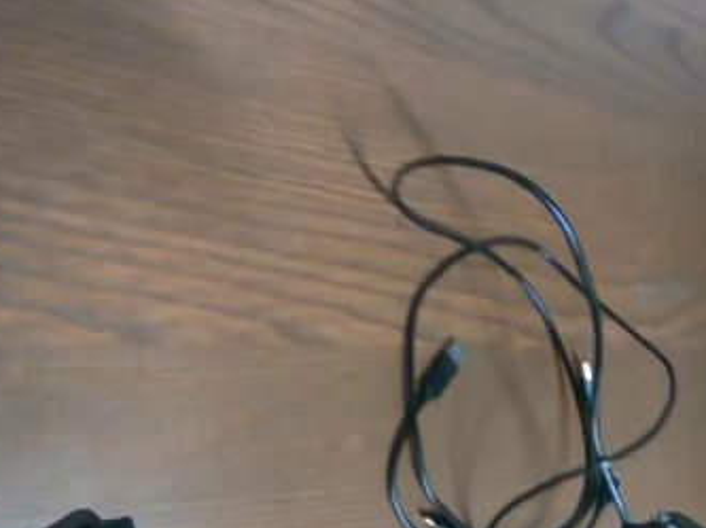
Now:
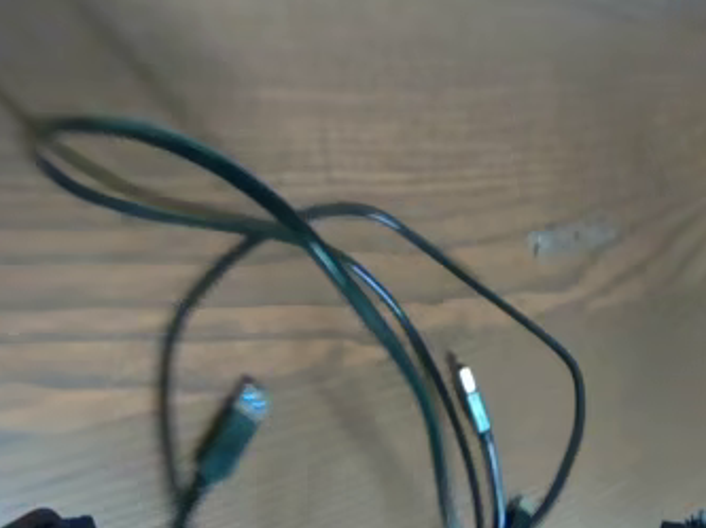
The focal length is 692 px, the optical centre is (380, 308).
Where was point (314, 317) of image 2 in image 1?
[495, 308]
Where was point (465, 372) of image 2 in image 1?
[585, 365]
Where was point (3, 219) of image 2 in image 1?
[340, 212]
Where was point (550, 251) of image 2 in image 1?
[646, 297]
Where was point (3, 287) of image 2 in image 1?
[336, 252]
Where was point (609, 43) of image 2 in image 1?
[704, 155]
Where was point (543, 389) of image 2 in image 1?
[635, 396]
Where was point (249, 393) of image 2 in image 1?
[454, 347]
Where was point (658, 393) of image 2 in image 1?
out of view
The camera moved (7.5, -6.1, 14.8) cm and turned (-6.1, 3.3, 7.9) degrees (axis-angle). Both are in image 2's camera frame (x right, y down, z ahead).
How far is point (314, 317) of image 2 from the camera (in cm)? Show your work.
Same point in image 1: (495, 308)
Lens distortion: small
With the camera's turn undone = (495, 308) rotated by (6.1, -3.3, -7.9) degrees = (449, 221)
Disparity in x = 449 − 314 = 135 px
Pixels from centre = 449 − 380 = 69 px
Depth = (focal length × move right − pixels from centre × move ahead) ÷ disparity = (692 × 7.5 − 69 × 14.8) ÷ 135 = (5190 − 1021.2) ÷ 135 = 4168.8 ÷ 135 = 30.9 cm
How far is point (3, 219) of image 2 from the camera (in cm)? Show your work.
Same point in image 1: (340, 212)
Lens distortion: small
With the camera's turn undone = (340, 212) rotated by (6.1, -3.3, -7.9) degrees = (280, 144)
Disparity in x = 280 − 3 = 277 px
Pixels from centre = 280 − 380 = -100 px
Depth = (focal length × move right − pixels from centre × move ahead) ÷ disparity = (692 × 7.5 − (-100) × 14.8) ÷ 277 = (5190 − (-1480)) ÷ 277 = 6670 ÷ 277 = 24.1 cm
